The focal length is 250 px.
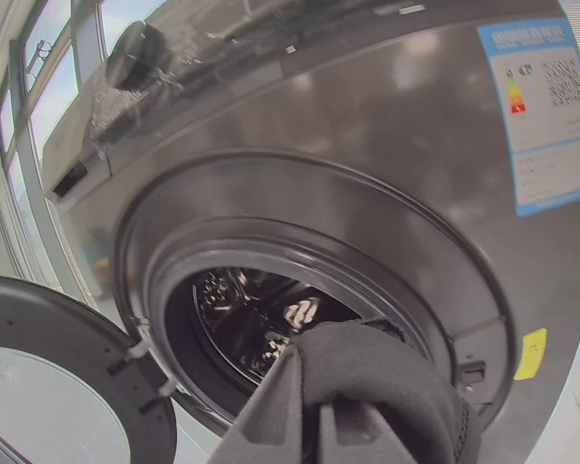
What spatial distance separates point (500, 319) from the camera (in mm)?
138

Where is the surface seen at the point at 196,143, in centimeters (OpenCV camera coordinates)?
(-6.8, -6.3, 16.9)

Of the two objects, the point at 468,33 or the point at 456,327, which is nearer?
the point at 468,33

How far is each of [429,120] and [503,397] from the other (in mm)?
243

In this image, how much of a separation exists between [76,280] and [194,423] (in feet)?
1.035

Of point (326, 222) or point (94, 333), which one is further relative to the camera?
point (94, 333)

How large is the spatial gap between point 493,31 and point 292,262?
0.192 meters

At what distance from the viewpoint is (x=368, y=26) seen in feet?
0.344

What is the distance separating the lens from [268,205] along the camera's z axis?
0.174 meters

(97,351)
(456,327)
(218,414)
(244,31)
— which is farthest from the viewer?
(218,414)

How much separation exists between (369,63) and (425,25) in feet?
0.125

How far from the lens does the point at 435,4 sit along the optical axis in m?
0.088

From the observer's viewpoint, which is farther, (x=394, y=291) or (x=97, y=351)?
(x=97, y=351)

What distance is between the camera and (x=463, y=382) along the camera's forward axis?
169 millimetres

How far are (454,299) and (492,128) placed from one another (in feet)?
0.369

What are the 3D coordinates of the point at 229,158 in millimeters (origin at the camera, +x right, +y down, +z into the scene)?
(-42, -51, 167)

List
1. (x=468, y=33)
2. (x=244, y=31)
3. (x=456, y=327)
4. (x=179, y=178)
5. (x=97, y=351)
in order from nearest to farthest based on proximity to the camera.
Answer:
1. (x=468, y=33)
2. (x=244, y=31)
3. (x=456, y=327)
4. (x=179, y=178)
5. (x=97, y=351)

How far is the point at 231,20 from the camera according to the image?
0.405 feet

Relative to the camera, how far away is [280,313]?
1.909ft

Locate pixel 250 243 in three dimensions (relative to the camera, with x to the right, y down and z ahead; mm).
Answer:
(-30, 9, 189)

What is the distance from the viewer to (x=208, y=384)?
13.09 inches

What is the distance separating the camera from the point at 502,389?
15.2 centimetres

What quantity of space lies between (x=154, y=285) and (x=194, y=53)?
23.0 centimetres
